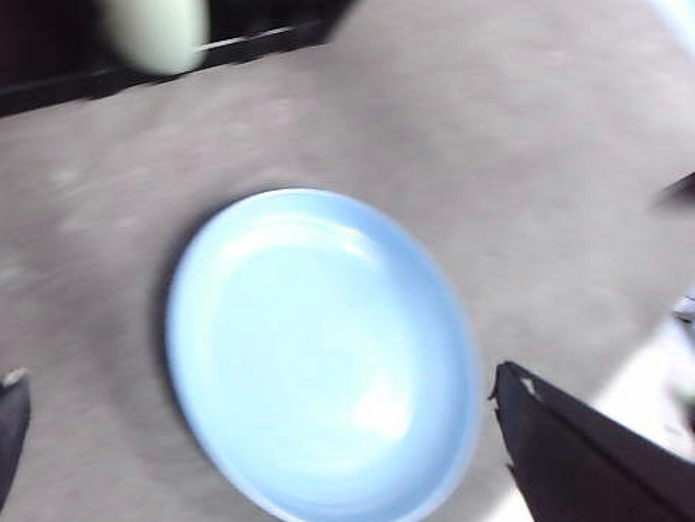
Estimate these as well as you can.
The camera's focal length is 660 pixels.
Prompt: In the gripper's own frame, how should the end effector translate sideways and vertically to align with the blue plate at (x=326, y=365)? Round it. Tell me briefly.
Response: Go 1 inch to the right and 6 inches down.

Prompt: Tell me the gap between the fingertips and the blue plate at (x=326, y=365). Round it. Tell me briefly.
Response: Around 11 inches to the blue plate at (x=326, y=365).

